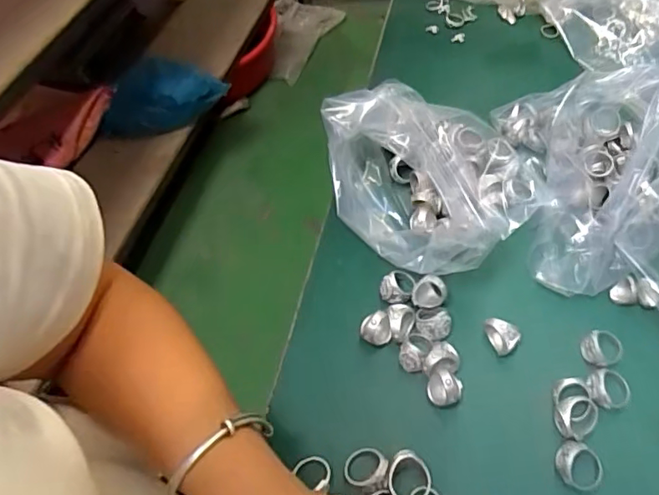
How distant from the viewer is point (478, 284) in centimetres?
41.1

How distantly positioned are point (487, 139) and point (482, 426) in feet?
0.775

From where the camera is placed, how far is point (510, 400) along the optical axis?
1.199ft

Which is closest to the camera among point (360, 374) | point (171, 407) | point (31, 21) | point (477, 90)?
point (171, 407)

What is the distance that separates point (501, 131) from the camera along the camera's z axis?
46.4 centimetres

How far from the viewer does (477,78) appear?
0.538 meters

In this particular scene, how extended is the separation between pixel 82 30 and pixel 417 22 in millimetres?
1088

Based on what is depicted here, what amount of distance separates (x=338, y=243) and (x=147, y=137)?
0.963 metres

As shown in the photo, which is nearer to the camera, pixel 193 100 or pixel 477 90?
pixel 477 90

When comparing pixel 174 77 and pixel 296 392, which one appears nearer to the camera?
pixel 296 392

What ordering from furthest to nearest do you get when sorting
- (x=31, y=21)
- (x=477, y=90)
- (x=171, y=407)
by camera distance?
(x=31, y=21) → (x=477, y=90) → (x=171, y=407)

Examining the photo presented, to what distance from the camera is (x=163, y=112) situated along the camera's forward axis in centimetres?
119.2

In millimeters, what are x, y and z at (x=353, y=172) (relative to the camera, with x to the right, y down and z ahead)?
(23, -65, 447)

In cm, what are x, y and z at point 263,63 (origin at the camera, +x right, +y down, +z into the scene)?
(-17.4, -50.7, 143.4)

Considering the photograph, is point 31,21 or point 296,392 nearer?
point 296,392

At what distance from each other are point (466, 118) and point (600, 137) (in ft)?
0.398

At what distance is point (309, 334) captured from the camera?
41.5cm

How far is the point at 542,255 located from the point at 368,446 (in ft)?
0.622

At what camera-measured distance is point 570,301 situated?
0.389m

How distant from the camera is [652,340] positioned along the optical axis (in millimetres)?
365

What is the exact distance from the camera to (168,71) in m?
1.185

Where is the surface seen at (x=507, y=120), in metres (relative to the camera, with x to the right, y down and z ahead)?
(0.167, -0.119, 0.461)

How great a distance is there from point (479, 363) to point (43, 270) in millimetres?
274
